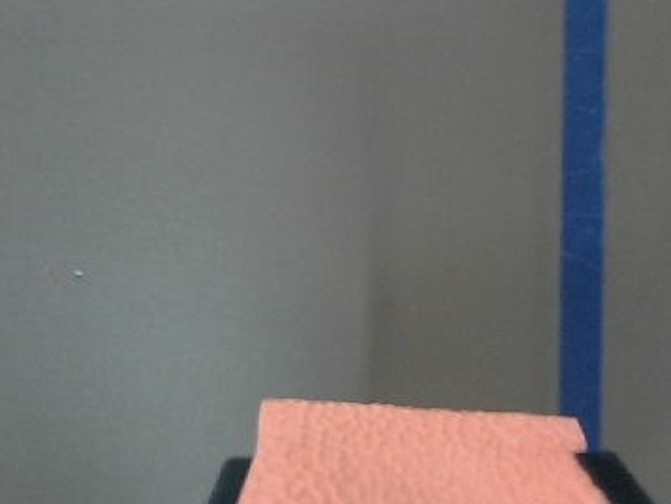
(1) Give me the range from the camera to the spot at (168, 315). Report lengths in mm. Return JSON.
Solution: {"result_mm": 213}
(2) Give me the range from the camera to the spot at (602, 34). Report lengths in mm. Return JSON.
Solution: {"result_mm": 193}
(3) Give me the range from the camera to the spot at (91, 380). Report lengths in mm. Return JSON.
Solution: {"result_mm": 218}
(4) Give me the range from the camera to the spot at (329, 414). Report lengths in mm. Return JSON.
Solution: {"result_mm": 150}
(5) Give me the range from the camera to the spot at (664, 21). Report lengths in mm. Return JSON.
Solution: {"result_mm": 191}
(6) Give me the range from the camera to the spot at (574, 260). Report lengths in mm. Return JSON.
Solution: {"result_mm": 202}
